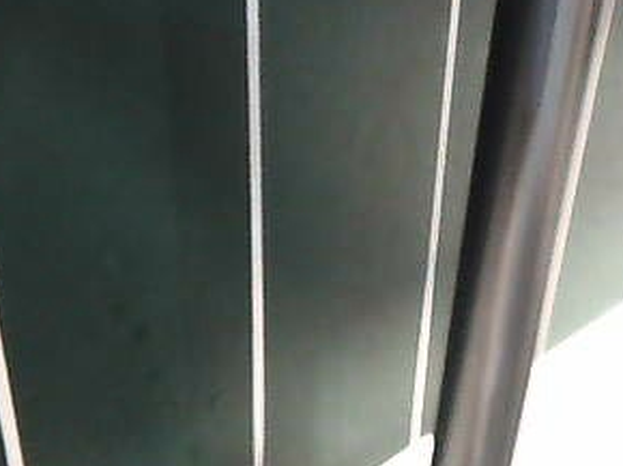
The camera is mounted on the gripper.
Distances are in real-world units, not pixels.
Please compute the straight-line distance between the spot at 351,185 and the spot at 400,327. It comes to 75 millimeters.
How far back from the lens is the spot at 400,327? Estimated at 352 millimeters.
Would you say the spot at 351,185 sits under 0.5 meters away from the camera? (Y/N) Y.
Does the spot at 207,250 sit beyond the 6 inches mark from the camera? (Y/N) Y.
